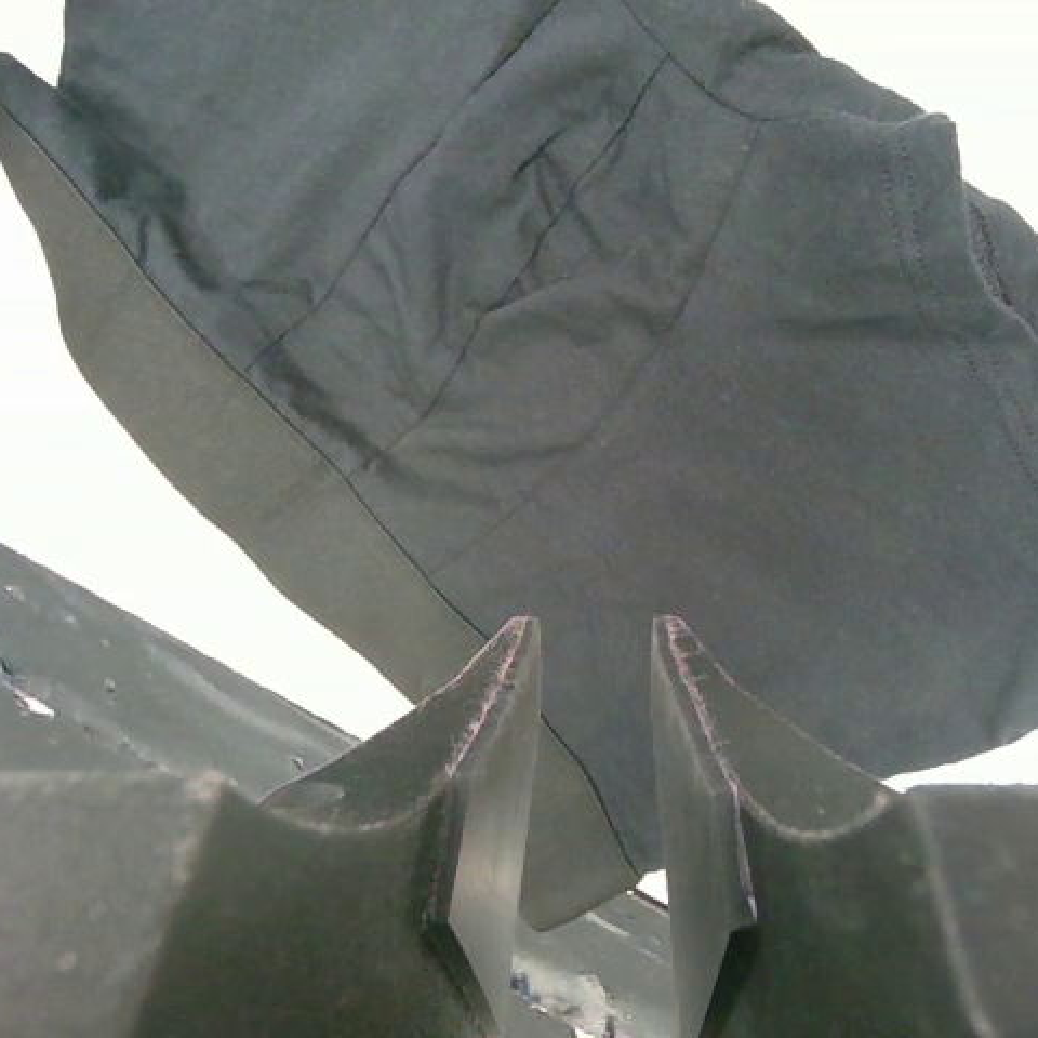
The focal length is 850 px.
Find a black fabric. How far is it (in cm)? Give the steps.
Location: (651, 318)
Edge pixels: (385, 532), (922, 112)
Size in pixels = sqrt((922 - 385)^2 + (532 - 112)^2) = 682 px
Real size ≈ 19.1 cm
Depth = focal length * real size / size in pixels = 850 * 19.1 / 682 = 23.8 cm
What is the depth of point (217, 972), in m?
0.04
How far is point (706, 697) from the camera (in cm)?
10.4
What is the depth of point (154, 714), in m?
0.33
